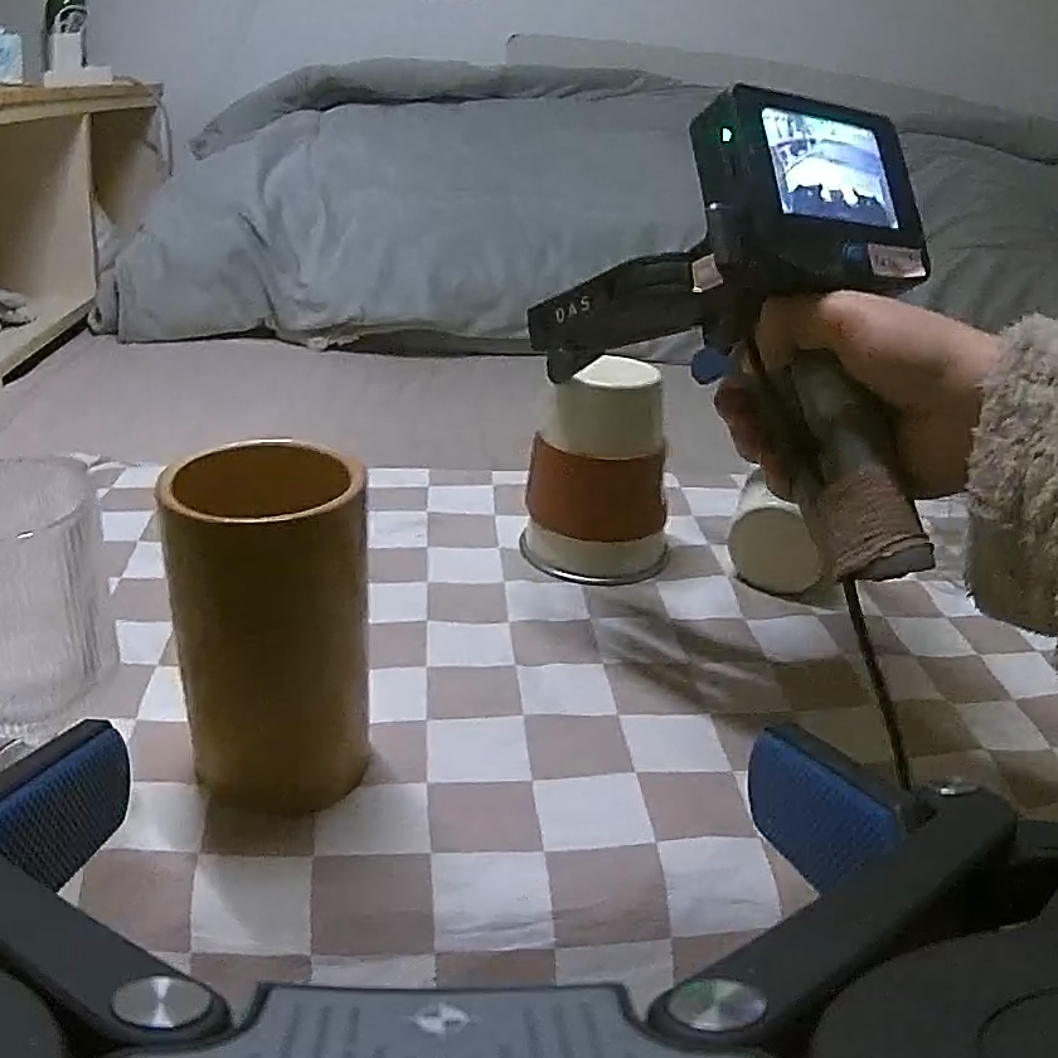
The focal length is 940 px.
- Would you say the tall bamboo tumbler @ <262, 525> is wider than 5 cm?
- Yes.
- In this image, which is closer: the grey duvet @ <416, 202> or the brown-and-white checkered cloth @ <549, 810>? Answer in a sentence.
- The closer one is the brown-and-white checkered cloth.
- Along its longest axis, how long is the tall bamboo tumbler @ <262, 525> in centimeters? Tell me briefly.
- Maybe 13.3 cm.
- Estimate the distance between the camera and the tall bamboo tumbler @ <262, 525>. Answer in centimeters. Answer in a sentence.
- I'd say 28.0 cm.
